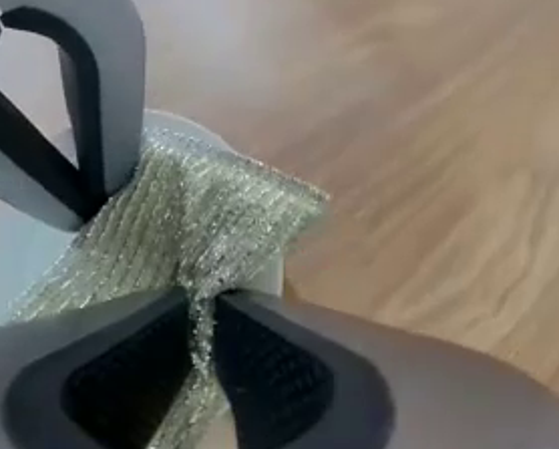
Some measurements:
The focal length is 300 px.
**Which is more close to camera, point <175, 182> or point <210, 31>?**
Point <175, 182>.

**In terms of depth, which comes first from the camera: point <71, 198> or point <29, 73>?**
Point <71, 198>.

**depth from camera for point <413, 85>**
Around 6.0 inches.

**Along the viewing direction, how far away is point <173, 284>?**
Around 4.5 inches.

